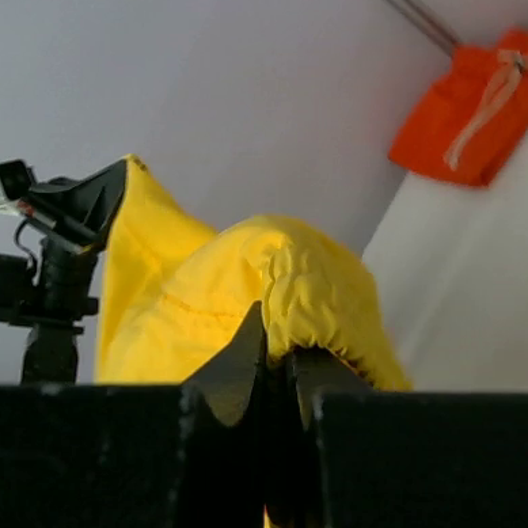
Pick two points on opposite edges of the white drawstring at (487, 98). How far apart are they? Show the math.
Physical size ≈ 20.0 cm
Endpoints: (444, 159), (520, 53)
Size in pixels = √((520 - 444)² + (159 - 53)²) = 130 px
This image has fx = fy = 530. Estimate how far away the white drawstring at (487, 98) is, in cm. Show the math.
Depth = focal length · physical size / size in pixels = 530 · 20.0 / 130 = 81.5 cm
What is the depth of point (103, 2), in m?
0.817
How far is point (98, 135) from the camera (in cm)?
85.9
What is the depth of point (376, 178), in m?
1.052
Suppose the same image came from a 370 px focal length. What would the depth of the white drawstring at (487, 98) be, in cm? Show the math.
Depth = focal length · physical size / size in pixels = 370 · 20.0 / 130 = 56.9 cm
